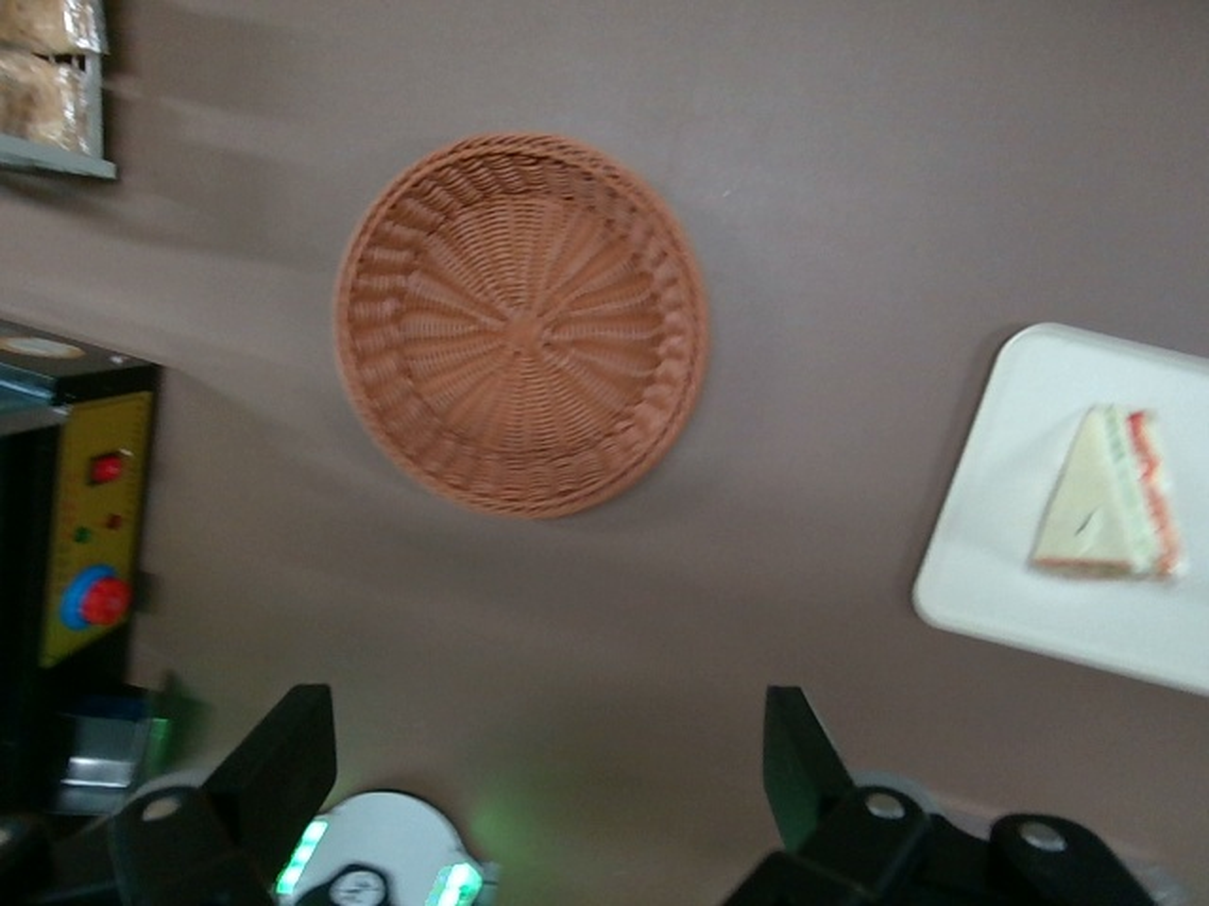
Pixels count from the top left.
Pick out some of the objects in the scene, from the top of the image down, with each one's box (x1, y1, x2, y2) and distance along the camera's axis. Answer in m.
1. packaged bread: [0, 49, 94, 155], 0.566 m
2. gray metal rack: [0, 55, 117, 179], 0.571 m
3. brown wicker basket: [336, 134, 708, 517], 0.611 m
4. black yellow machine: [0, 321, 161, 814], 0.565 m
5. white rectangular tray: [914, 325, 1209, 695], 0.627 m

